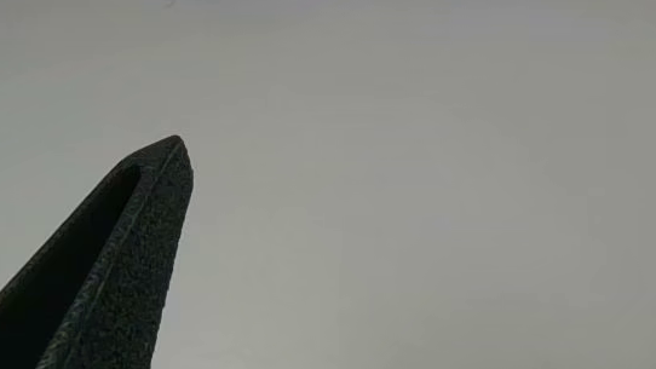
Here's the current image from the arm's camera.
Question: Next, the distance between the spot at <38, 200> and the spot at <361, 244>. Measure in mm.
Answer: Approx. 139 millimetres.

Question: Estimate depth: the spot at <176, 321>. Measure in mm.
Answer: Approx. 280 millimetres.

Question: Find the depth of the spot at <579, 361>. Measure in mm.
Answer: Approx. 242 millimetres.

Question: farther from camera: the spot at <38, 200> than the spot at <69, 99>?
Answer: No.

Question: How far is it from the spot at <579, 361> over to the spot at <581, 275> in mm?
Answer: Approx. 37 millimetres.

Question: Please report the distance between the lens and the spot at <581, 275>. Measure in mm.
Answer: Approx. 269 millimetres.

Question: Find the distance between the spot at <379, 316> and the camera. Measure in mm.
Answer: Approx. 269 millimetres.

